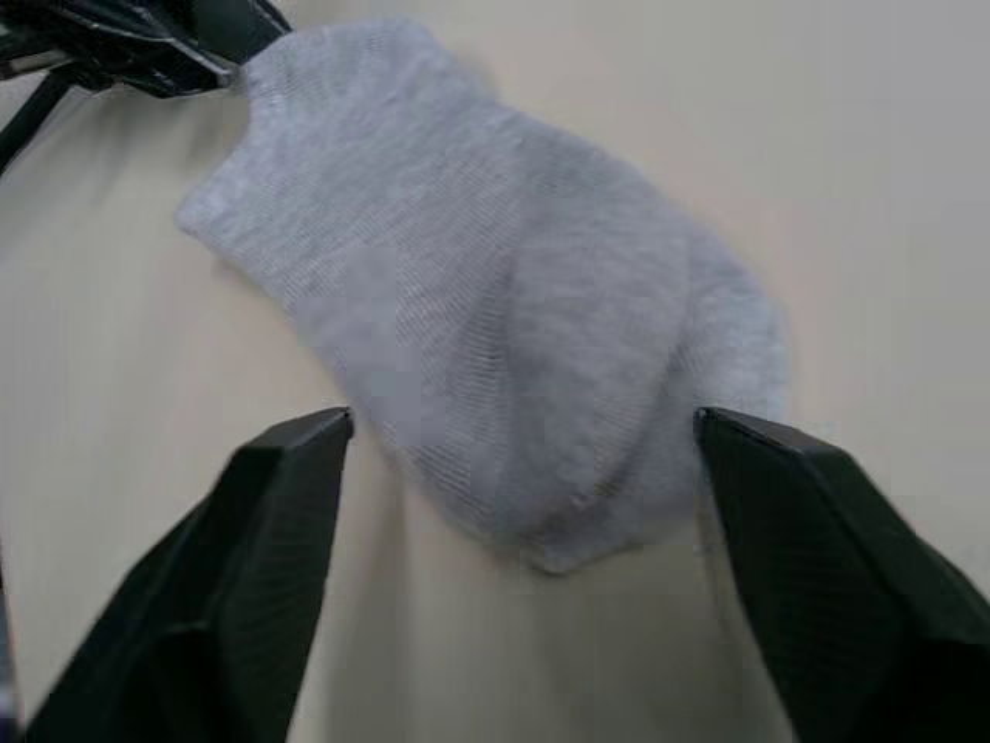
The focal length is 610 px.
Question: how wide the fabric at column 531, row 324 is?
Answer: approx. 0.077 m

Question: What's the range from the camera to the fabric at column 531, row 324?
Answer: approx. 0.108 m

